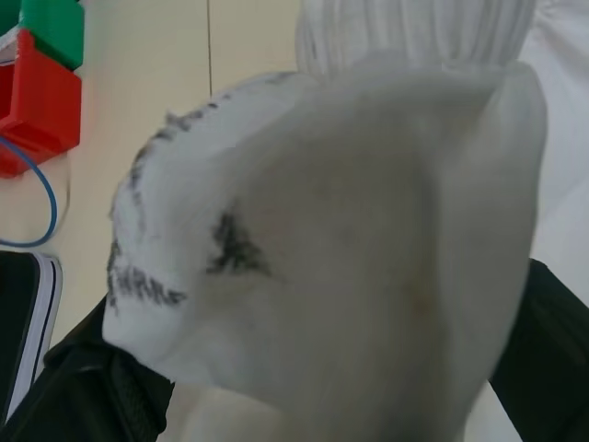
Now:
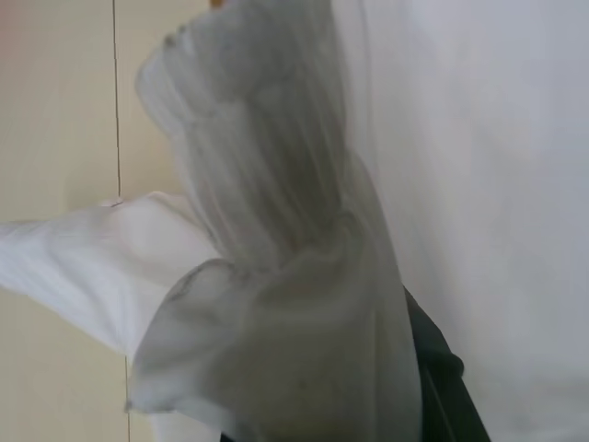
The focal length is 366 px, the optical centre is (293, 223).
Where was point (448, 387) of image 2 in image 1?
on the gripper
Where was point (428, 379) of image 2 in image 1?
on the gripper
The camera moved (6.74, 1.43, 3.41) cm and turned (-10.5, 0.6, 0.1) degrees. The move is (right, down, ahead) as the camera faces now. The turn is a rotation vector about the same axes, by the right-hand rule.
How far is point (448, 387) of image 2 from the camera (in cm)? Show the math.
Match in image 1: it moves with the camera, so can't triangulate
Depth ≈ 6.1 cm
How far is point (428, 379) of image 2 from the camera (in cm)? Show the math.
Match in image 1: it moves with the camera, so can't triangulate
Depth ≈ 6.3 cm
